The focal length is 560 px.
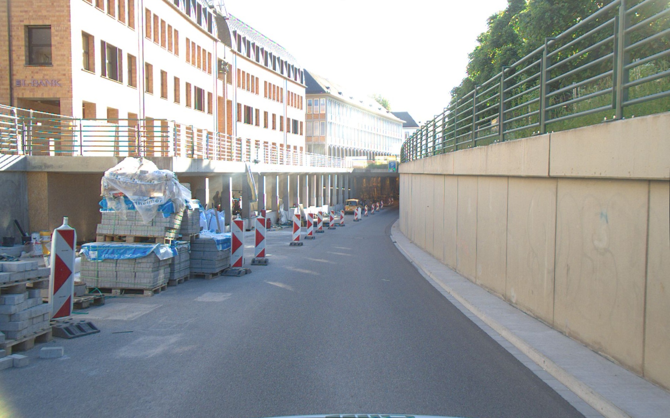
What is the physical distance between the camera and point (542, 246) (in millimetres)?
7329

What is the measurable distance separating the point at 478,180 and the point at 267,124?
66081mm

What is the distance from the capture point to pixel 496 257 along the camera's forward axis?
9.50 meters

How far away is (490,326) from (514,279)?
1.32 m

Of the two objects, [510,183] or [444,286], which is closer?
[510,183]

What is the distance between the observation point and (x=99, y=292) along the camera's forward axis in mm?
9665

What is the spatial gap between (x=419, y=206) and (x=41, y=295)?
1611 cm

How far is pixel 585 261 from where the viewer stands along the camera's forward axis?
6.05 metres

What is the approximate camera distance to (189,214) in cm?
1078

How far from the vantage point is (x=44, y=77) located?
30919mm

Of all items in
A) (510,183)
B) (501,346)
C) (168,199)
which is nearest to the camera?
(501,346)

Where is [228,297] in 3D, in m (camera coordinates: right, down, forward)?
(-1.89, 1.48, 9.52)

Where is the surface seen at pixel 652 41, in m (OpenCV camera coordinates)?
(2.71, -1.36, 4.90)

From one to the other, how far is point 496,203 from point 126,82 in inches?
1320

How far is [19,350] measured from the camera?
579 cm

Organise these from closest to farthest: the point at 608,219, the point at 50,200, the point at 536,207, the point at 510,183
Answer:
1. the point at 608,219
2. the point at 536,207
3. the point at 510,183
4. the point at 50,200

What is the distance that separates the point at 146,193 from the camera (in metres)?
10.2

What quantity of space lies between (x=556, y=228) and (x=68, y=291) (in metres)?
5.93

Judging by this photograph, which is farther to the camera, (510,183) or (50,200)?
(50,200)

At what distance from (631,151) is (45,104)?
1399 inches

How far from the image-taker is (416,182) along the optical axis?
73.8 ft

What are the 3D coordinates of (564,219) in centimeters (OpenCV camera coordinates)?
(262, 15, 659)

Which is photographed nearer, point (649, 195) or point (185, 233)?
point (649, 195)
